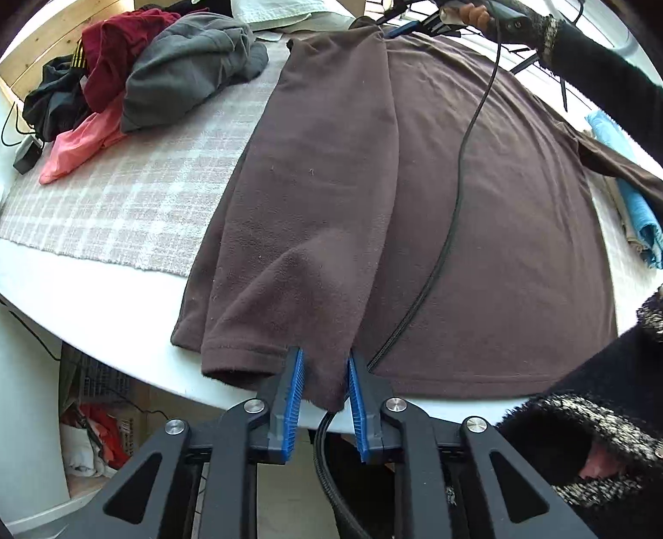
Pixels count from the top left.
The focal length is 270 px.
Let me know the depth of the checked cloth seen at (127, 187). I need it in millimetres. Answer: about 202 mm
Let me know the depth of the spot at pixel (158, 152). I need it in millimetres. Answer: about 217 mm
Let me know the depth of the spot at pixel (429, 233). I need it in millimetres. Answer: about 189 mm
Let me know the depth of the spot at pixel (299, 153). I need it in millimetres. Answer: about 181 mm
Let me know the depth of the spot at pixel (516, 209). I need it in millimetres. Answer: about 213 mm
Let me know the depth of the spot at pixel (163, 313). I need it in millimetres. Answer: about 171 mm
